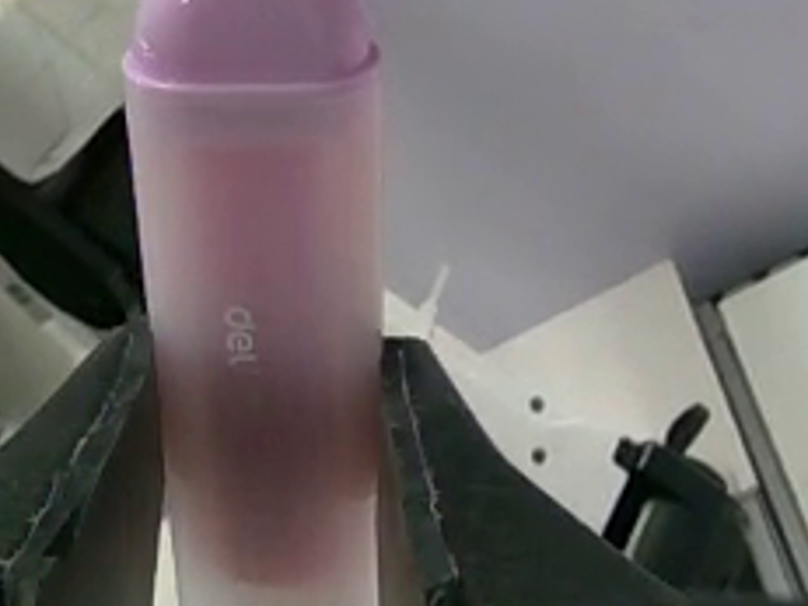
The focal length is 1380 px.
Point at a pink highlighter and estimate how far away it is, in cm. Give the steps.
Position in the image: (250, 68)
Edges: (141, 232), (379, 232)
Apparent span = 379 - 141 = 238 px
True span: about 2.3 cm
Distance from the camera = focal length * true span / apparent span = 1380 * 2.3 / 238 = 13.3 cm
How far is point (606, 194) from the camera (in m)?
0.831
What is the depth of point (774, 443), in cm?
72.2
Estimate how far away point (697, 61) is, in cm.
78.3
